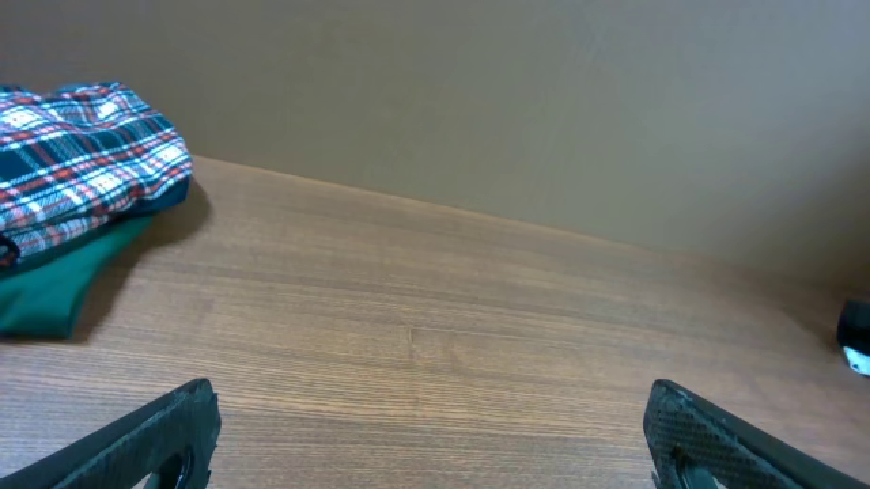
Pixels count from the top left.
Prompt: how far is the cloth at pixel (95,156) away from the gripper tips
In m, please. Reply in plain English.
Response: 0.394 m from the fingertips.

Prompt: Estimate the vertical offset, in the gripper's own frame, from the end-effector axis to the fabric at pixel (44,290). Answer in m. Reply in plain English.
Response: Go 0.076 m down.

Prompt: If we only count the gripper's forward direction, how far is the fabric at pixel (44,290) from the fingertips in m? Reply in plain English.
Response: 0.166 m forward.

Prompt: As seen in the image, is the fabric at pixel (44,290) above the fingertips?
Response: Yes.

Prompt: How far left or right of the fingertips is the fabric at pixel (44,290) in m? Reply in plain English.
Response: Approximately 0.250 m to the left.

